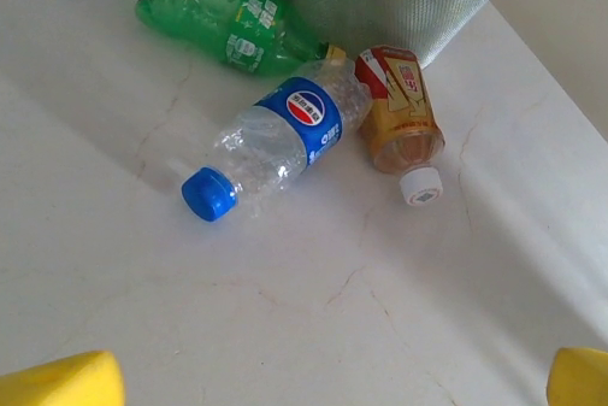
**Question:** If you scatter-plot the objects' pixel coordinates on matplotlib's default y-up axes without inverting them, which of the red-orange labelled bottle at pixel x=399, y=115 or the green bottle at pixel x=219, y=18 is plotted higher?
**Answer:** the red-orange labelled bottle

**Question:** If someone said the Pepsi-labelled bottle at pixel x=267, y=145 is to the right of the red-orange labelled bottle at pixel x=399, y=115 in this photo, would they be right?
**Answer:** no

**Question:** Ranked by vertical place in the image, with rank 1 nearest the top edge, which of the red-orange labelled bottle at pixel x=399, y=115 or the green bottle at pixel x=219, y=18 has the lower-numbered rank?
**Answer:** the green bottle

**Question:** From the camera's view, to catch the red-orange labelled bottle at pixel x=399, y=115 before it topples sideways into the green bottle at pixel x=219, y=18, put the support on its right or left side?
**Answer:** left

